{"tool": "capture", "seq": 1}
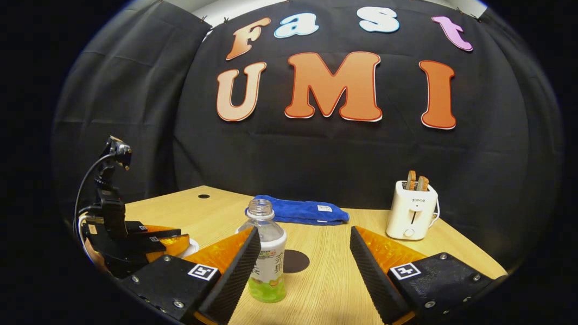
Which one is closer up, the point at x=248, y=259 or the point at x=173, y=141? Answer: The point at x=248, y=259
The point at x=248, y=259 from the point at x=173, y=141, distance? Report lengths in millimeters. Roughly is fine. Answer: 977 mm
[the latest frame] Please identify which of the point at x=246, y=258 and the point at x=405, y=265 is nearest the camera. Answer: The point at x=405, y=265
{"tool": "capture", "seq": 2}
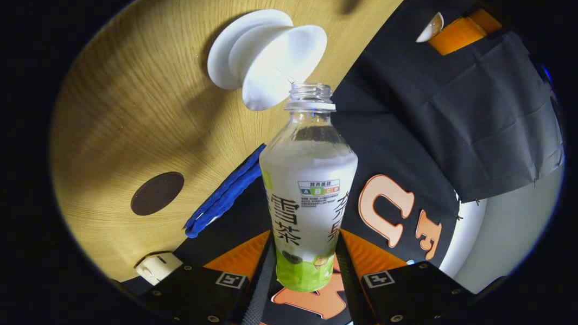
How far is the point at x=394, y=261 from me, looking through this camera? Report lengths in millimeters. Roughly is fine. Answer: 68 mm
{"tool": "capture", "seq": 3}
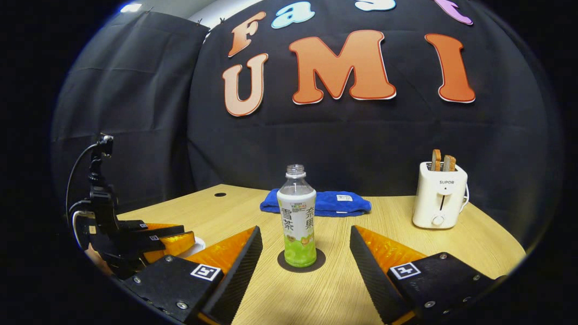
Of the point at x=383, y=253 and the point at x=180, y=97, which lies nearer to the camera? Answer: The point at x=383, y=253
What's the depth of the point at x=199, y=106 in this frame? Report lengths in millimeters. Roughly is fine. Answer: 786 mm
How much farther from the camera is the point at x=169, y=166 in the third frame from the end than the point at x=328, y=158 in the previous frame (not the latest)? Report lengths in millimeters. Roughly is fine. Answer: 703 mm
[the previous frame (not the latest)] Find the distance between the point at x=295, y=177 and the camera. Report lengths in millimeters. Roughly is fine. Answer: 81 mm
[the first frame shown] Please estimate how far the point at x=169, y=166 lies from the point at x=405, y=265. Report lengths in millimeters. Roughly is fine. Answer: 1084 mm
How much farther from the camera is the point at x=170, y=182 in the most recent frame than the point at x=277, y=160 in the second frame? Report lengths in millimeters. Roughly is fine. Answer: 800 mm
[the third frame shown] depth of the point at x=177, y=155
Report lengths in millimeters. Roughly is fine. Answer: 859 mm
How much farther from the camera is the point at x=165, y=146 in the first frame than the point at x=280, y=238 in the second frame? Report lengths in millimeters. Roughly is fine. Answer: 632 mm
